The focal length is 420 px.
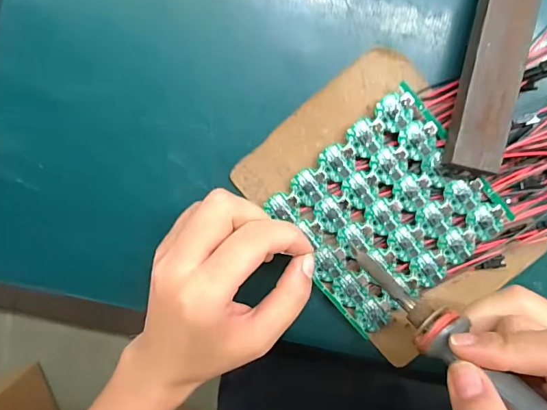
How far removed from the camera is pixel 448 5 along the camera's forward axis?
248mm

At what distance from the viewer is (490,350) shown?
170 millimetres

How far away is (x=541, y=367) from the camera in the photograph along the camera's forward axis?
0.16 metres

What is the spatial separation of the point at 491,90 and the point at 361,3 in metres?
0.09

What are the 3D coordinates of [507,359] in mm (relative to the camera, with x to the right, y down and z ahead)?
(98, 65, 166)

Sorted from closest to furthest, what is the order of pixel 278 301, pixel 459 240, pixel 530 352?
pixel 530 352
pixel 278 301
pixel 459 240

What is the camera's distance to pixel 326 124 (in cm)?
25.3

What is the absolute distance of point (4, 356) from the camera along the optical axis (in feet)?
3.62

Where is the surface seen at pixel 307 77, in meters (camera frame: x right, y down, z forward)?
(0.020, -0.076, 0.249)

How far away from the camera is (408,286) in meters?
0.25

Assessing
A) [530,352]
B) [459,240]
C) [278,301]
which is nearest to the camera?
[530,352]

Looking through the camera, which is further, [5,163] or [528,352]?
[5,163]

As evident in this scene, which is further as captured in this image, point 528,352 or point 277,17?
point 277,17

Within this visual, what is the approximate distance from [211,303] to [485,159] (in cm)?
16.6

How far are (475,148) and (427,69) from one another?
0.06m

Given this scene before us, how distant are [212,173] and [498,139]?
16.7cm

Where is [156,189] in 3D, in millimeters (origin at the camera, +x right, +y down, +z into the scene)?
(-72, -9, 263)

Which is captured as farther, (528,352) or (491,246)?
(491,246)

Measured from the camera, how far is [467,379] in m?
0.17

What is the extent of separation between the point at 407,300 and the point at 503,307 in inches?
1.77

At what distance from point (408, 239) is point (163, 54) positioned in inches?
7.26

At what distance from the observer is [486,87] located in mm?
225

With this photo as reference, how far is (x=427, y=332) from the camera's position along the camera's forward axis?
0.624ft
